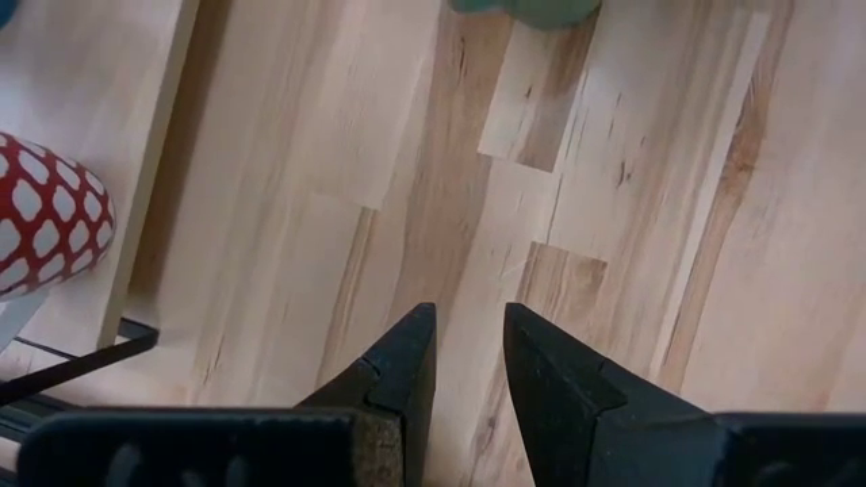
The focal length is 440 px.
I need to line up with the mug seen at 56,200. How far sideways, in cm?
17.5 cm to the left
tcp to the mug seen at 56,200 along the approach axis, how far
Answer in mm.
86 mm
